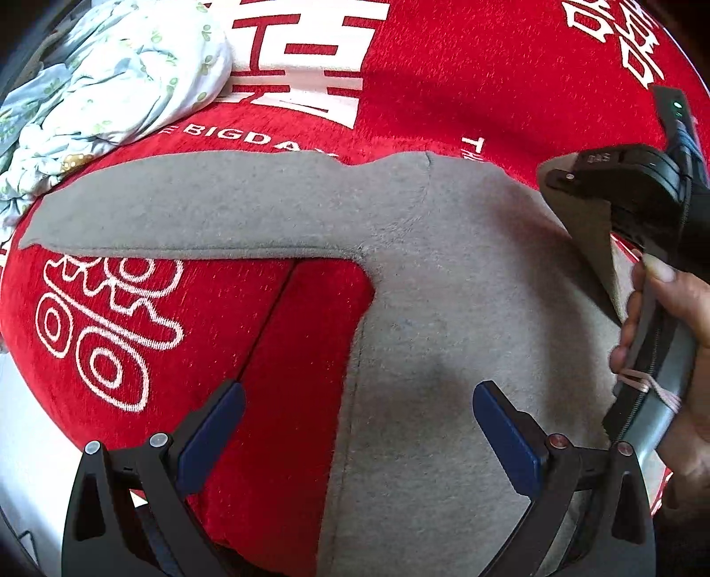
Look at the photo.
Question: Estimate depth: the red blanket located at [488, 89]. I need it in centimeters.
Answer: 24.6 centimetres

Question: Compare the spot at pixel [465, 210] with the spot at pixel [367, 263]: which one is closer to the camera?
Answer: the spot at pixel [367, 263]

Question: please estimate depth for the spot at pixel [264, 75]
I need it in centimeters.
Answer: 30.0 centimetres

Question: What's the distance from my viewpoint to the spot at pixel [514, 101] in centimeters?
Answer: 24.5 centimetres

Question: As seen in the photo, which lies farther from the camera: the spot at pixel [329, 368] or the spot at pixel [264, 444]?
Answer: the spot at pixel [329, 368]

